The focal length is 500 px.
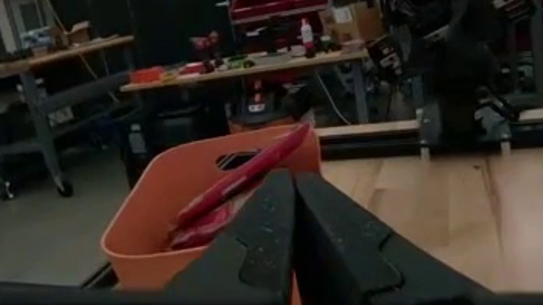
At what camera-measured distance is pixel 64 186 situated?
3387 millimetres

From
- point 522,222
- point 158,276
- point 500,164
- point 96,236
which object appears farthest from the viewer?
point 96,236

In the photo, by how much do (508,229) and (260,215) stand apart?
512 mm

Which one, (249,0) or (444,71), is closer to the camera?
(444,71)

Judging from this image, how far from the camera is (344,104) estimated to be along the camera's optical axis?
324.0cm

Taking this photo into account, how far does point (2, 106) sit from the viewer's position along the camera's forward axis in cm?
350.0

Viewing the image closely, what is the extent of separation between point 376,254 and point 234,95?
312.3 centimetres

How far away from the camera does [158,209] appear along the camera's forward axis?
49.9 centimetres

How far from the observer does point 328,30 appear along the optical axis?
2.998 meters

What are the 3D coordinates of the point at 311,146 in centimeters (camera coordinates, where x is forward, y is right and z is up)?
(55.3, 4.4, 0.8)

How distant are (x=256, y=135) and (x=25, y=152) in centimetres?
337.8

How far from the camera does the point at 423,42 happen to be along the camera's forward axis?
0.592m

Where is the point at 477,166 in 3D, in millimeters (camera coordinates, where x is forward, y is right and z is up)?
(677, 273, -17)

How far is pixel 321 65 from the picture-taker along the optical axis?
9.361ft

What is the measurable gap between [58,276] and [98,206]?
30.67 inches

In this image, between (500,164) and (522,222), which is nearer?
(522,222)

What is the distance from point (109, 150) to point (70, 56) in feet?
2.990

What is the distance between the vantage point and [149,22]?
411.0 centimetres

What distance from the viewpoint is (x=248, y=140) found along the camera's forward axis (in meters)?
0.590

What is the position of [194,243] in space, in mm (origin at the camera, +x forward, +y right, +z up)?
(447, -68, -80)

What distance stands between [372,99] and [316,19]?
0.650 m

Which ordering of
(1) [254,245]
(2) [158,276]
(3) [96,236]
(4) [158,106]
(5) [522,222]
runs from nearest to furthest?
1. (1) [254,245]
2. (2) [158,276]
3. (5) [522,222]
4. (3) [96,236]
5. (4) [158,106]

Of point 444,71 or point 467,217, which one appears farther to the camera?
point 444,71
